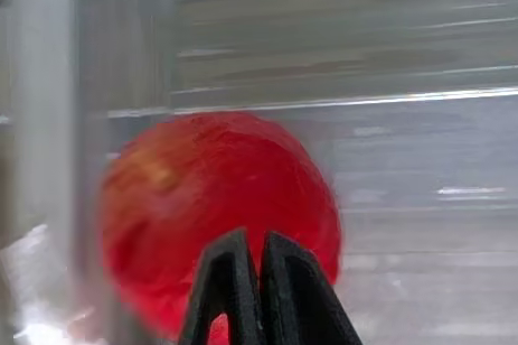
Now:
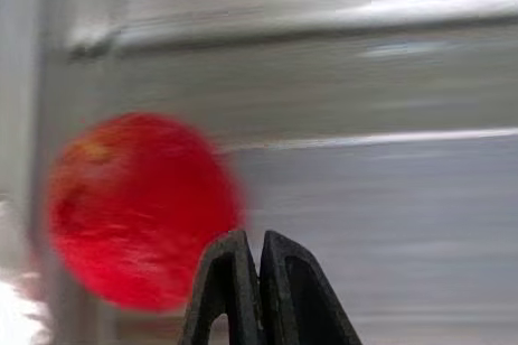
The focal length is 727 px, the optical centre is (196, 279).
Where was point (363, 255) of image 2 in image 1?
[494, 252]
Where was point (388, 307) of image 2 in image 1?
out of view
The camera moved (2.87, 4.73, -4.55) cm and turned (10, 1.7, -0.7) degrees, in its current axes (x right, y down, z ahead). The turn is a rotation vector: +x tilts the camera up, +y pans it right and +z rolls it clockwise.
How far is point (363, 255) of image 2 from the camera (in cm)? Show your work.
Match in image 1: (494, 252)
Lens distortion: small
Corrected for the turn = (494, 252) rotated by (-10, -1.7, 0.7) degrees = (471, 383)
Disparity in y = 383 − 255 = 128 px
Pixels from centre = 383 − 279 = 104 px
Depth = (focal length × move down − pixels from centre × move ahead) ÷ disparity = (727 × 4.73 − 104 × (-4.55)) ÷ 128 = (3438.71 − (-473.2)) ÷ 128 = 3911.91 ÷ 128 = 30.6 cm
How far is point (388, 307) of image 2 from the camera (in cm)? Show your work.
Match in image 1: out of view, so can't triangulate
Estimated depth ≈ 30.1 cm
